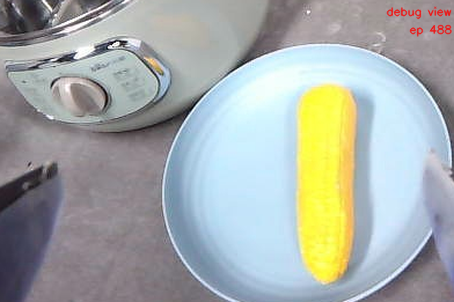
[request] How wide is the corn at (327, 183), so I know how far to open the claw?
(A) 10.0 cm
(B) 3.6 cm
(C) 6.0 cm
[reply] (B) 3.6 cm
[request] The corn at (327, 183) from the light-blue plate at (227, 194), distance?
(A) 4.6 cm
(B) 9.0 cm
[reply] (B) 9.0 cm
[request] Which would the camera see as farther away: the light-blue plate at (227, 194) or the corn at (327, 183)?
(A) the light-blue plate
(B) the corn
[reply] (A) the light-blue plate
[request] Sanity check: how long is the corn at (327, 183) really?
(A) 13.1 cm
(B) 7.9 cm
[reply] (A) 13.1 cm
